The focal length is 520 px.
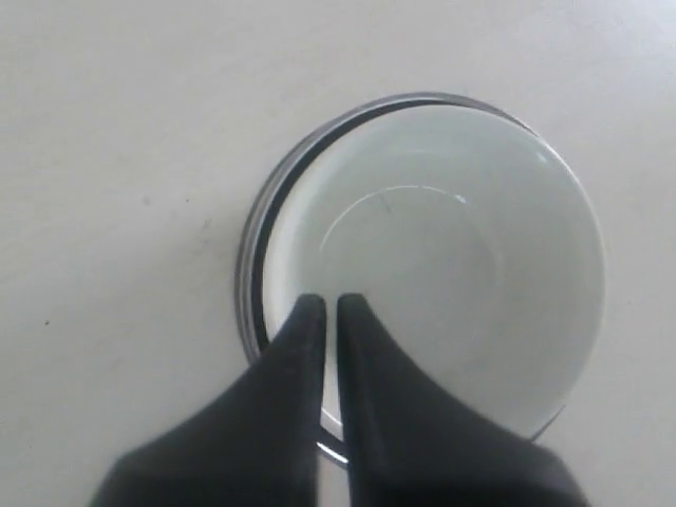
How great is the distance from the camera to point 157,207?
23.5cm

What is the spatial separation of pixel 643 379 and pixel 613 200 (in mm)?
103

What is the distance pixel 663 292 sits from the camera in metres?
0.306

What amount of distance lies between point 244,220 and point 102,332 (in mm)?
78

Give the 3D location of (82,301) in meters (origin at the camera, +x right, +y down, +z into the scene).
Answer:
(-0.108, 0.031, 0.225)

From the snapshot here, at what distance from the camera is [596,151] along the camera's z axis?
0.300 m

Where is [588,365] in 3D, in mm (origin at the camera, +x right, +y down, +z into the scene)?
(139, 75, 289)

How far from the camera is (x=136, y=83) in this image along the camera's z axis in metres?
0.237

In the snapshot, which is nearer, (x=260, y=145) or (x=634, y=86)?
(x=260, y=145)

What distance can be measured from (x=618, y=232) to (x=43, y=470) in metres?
0.310

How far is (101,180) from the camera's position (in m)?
0.230

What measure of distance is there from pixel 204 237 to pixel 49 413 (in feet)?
0.315

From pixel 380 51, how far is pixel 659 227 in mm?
194

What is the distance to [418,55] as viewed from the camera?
0.275 metres

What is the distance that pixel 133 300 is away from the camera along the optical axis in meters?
0.230

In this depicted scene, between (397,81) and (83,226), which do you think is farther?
(397,81)

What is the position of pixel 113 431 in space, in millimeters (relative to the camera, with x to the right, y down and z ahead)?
(-95, 86, 224)

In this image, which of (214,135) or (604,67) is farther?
(604,67)

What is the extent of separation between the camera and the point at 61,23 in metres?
0.231

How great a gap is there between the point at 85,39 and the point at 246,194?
97mm

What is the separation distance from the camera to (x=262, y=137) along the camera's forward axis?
0.819ft
